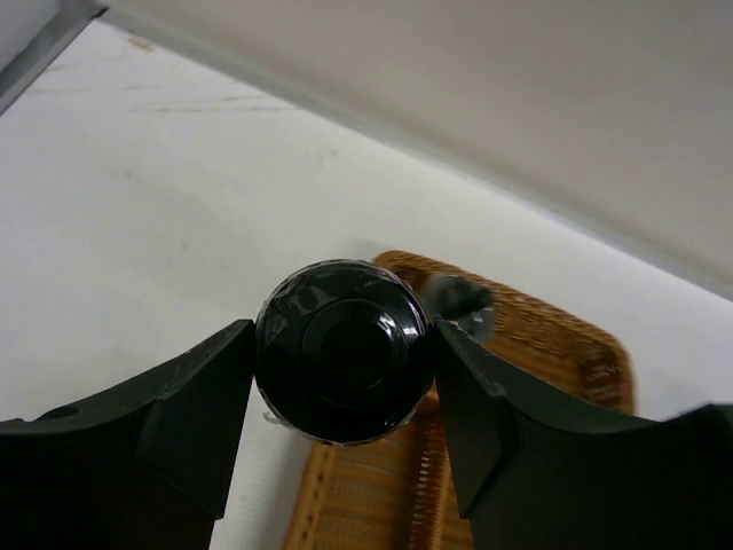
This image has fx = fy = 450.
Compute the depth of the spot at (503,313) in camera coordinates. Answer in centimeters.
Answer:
45.4 centimeters.
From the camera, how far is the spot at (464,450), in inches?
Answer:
4.3 inches.
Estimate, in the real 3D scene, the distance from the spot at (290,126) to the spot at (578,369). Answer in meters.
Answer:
0.426 meters.
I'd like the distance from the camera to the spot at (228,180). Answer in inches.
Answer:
18.3 inches.
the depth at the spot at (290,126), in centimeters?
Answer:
52.0 centimeters.
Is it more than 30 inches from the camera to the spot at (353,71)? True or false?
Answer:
False.
